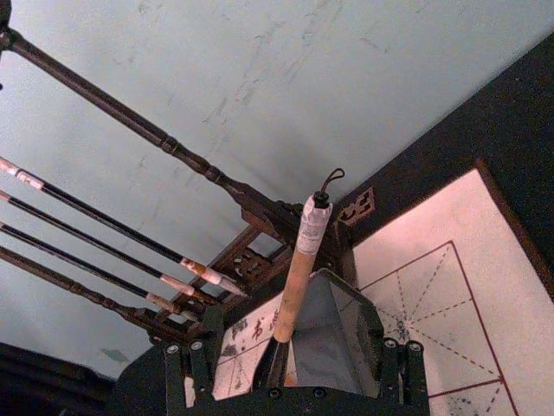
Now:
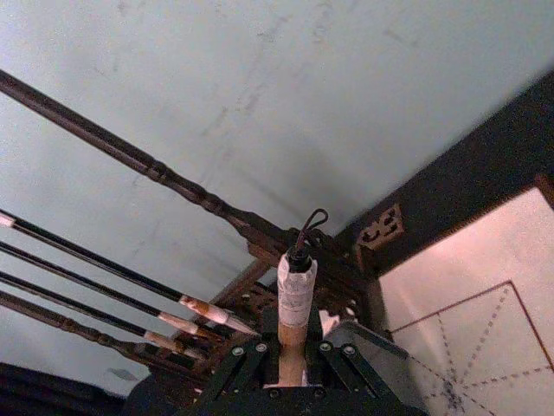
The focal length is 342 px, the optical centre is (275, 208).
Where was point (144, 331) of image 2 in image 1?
[147, 293]
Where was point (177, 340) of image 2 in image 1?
[174, 302]
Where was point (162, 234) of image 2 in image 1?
[162, 213]
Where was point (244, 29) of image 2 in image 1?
[244, 32]
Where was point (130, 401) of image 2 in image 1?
[120, 381]
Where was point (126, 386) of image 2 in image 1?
[117, 368]
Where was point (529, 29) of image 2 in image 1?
[477, 43]
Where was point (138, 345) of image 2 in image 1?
[139, 310]
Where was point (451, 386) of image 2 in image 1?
[402, 324]
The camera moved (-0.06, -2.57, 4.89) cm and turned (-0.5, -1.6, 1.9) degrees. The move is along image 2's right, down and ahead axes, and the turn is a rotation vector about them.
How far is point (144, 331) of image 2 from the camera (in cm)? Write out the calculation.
Match in image 1: (147, 293)
Lens distortion: small
With the camera's turn undone = (147, 293) rotated by (0.5, 1.6, -1.9) degrees = (161, 293)
Parallax in y = 293 - 331 = -38 px
Pixels from centre = 293 - 208 = 85 px
Depth = (focal length * move down - pixels from centre * move ahead) / parallax = (342 * (-2.57) - 85 * 4.89) / (-38) = (-878.94 - 415.65) / (-38) = -1294.59 / (-38) = 34.1 cm
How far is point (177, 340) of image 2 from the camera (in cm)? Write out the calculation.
Match in image 1: (174, 302)
Lens distortion: small
With the camera's turn undone = (174, 302) rotated by (0.5, 1.6, -1.9) degrees = (188, 301)
Parallax in y = 301 - 340 = -39 px
Pixels from centre = 301 - 208 = 93 px
Depth = (focal length * move down - pixels from centre * move ahead) / parallax = (342 * (-2.57) - 93 * 4.89) / (-39) = (-878.94 - 454.77) / (-39) = -1333.71 / (-39) = 34.2 cm
